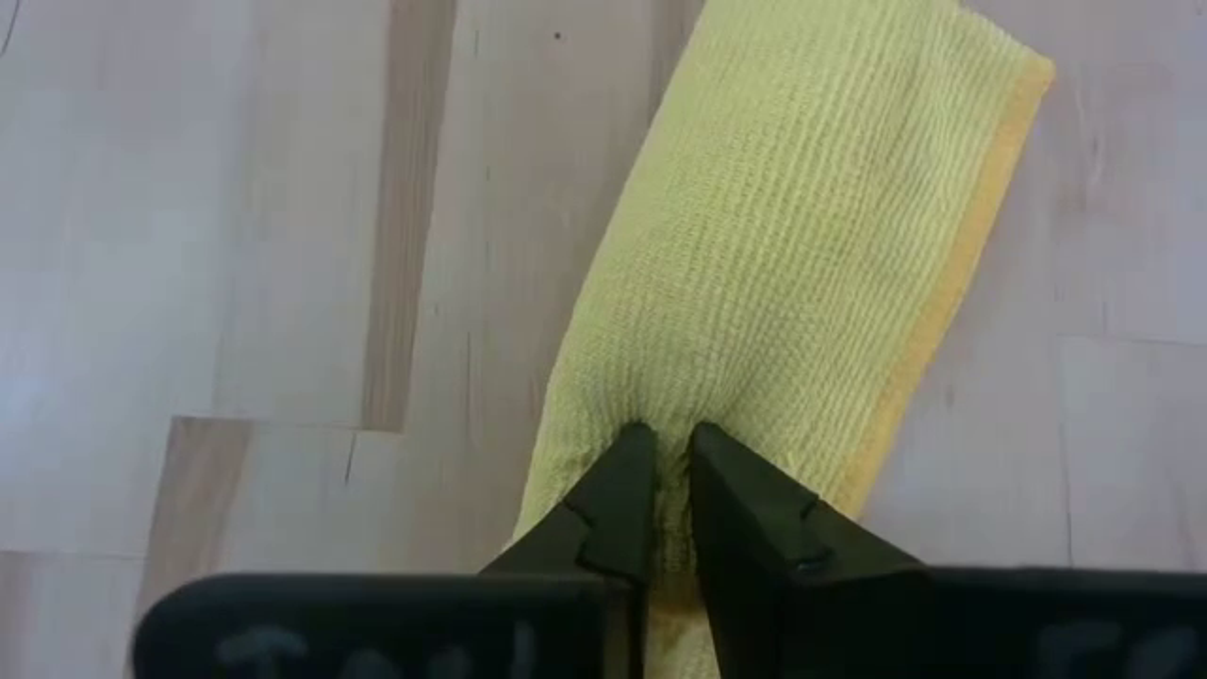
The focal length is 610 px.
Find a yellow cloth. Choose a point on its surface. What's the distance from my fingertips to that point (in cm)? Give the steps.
Where the fingertips would meet: at (660, 446), depth ≈ 10.9 cm
Yellow cloth: at (789, 248), depth ≈ 11.1 cm
Ahead = object depth − fingertip depth = 11.1 − 10.9 = 0.2 cm
Right of the fingertips ≈ 2.4 cm
Down from the fingertips ≈ -3.6 cm
Straight-line distance = √(ahead² + right² + down²) = √(0.2² + 2.4² + (-3.6)²) = 4.3 cm
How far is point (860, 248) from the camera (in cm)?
11.5
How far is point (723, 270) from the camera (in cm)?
10.9
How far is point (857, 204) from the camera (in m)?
0.12
